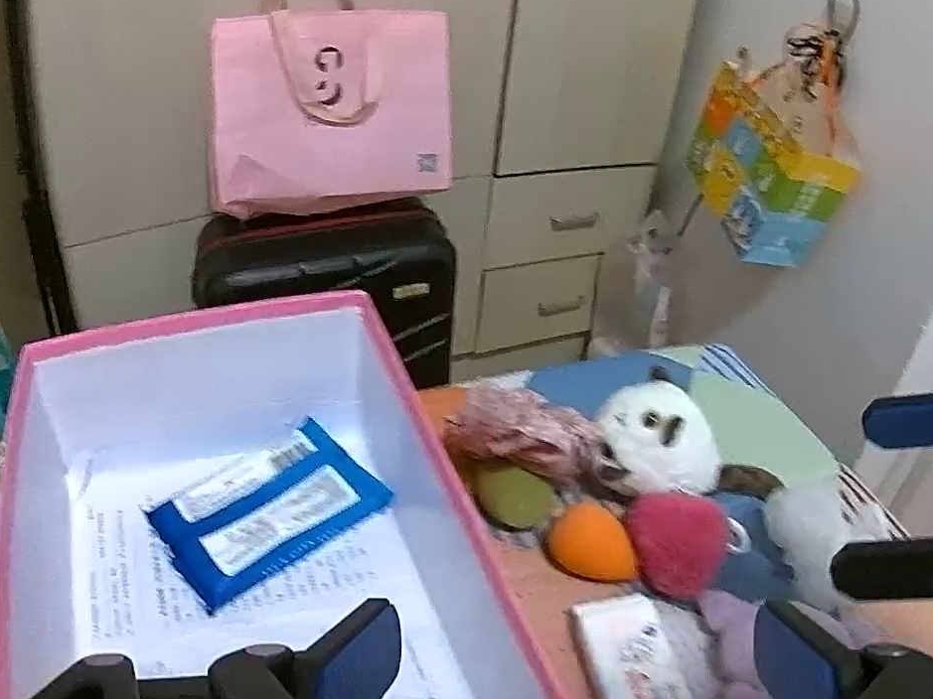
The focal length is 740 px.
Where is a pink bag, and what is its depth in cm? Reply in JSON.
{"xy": [332, 106], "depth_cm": 84.3}
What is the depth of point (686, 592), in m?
0.409
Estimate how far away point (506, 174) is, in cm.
118.7
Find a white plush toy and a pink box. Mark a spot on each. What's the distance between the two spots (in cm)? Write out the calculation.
White plush toy: at (658, 442), depth ≈ 43.3 cm
Pink box: at (122, 415), depth ≈ 37.9 cm
Offset in the image plane ≈ 31.4 cm
Depth offset = 43.3 - 37.9 = 5.4 cm
Straight-line distance = √(offset in the image plane² + depth offset²) = √(31.4² + 5.4²) = 31.9 cm
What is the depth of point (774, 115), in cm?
91.6
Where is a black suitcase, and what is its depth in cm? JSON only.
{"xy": [388, 249], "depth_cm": 92.6}
